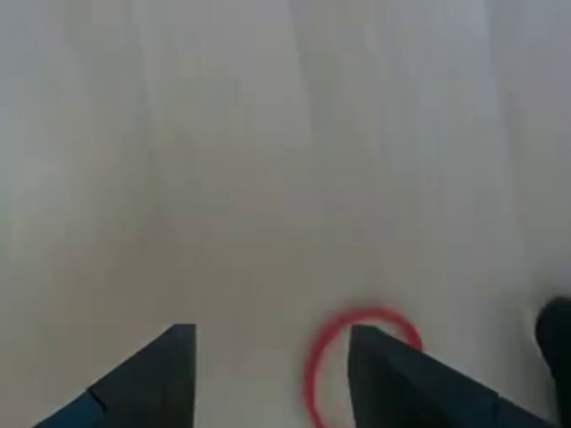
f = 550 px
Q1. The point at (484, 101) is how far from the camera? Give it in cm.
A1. About 15.0 cm.

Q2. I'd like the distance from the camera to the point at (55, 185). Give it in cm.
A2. About 12.2 cm.

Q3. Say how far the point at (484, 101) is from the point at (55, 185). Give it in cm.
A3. About 10.8 cm.

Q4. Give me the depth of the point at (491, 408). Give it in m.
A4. About 0.073 m.

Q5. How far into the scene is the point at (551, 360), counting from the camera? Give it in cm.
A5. About 15.4 cm.

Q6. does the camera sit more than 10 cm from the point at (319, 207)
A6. Yep.

